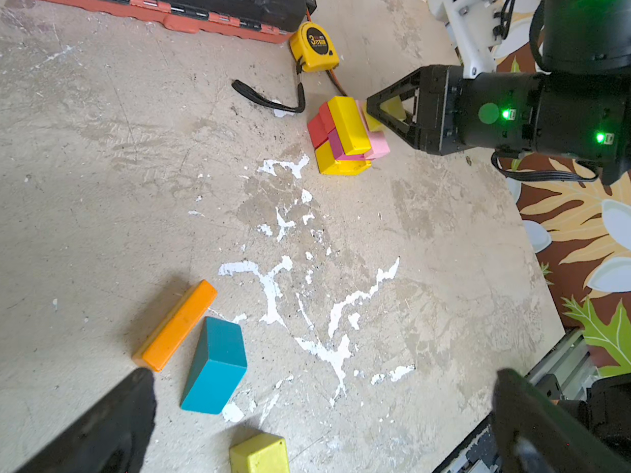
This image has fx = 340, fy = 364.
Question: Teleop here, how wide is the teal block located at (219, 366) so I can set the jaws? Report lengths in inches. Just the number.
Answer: 1.4

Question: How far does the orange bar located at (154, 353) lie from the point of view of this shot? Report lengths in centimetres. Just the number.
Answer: 20.8

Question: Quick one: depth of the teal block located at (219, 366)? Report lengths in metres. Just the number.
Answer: 0.230

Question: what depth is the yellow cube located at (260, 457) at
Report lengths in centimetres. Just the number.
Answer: 22.5

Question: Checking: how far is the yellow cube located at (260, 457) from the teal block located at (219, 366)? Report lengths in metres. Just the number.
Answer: 0.061

